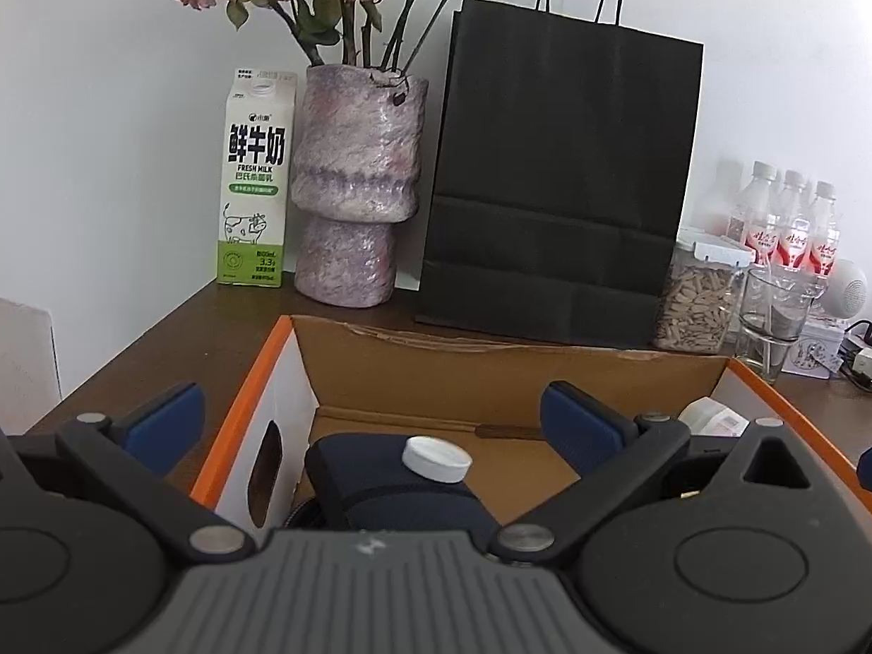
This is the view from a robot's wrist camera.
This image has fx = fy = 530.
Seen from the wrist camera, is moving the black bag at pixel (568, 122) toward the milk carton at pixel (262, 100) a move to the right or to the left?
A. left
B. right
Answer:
A
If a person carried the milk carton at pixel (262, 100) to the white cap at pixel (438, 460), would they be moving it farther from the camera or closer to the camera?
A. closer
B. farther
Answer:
A
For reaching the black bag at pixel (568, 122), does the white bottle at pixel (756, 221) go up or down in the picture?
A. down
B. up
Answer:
B
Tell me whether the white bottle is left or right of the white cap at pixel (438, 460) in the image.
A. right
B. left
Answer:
A
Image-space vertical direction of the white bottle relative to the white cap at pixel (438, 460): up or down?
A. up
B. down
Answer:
A
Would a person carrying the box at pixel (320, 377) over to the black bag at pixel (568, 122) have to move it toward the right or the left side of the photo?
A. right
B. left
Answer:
A
